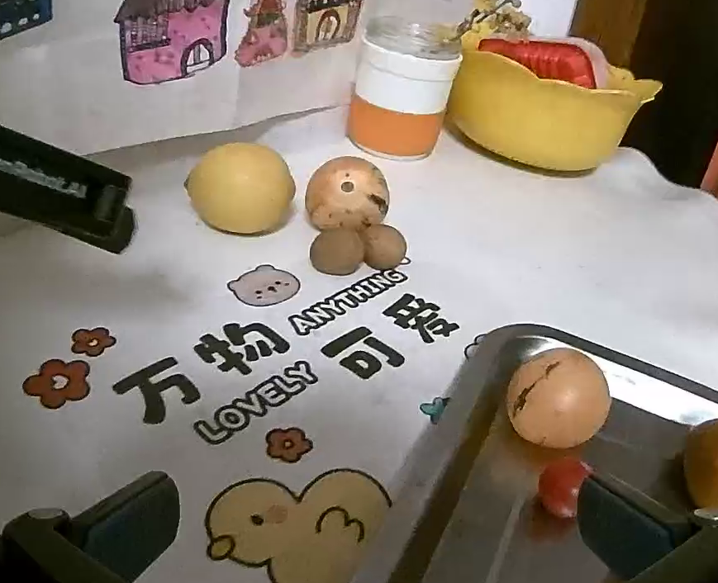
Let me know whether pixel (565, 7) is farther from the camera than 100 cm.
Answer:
Nope
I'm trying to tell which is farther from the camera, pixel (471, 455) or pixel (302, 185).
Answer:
Pixel (302, 185)
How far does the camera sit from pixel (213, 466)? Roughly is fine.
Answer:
~23 cm
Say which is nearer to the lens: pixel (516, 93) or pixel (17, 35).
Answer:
Pixel (17, 35)
